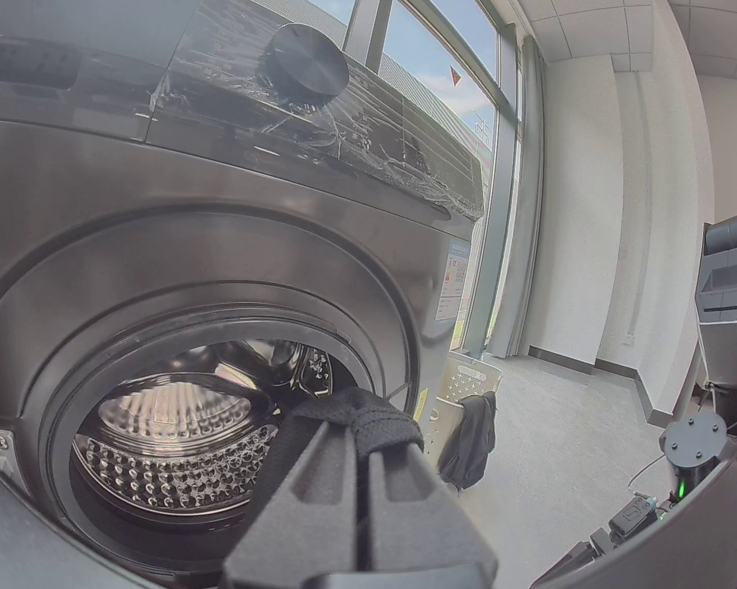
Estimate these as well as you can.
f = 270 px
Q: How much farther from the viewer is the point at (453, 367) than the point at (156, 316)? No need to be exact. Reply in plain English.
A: The point at (453, 367) is more remote from the camera than the point at (156, 316) by 0.86 meters.
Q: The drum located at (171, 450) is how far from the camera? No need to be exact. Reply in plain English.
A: Measured from the camera, the drum located at (171, 450) is 0.38 meters away.
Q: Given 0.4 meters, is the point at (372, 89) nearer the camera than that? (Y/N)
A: Y
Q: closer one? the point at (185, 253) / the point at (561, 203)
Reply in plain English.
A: Of the point at (185, 253) and the point at (561, 203), nearest the camera position is the point at (185, 253).
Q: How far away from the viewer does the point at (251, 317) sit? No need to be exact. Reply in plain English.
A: The camera is separated from the point at (251, 317) by 0.18 meters.
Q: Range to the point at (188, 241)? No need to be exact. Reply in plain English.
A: The point at (188, 241) lies at roughly 0.14 meters from the camera.
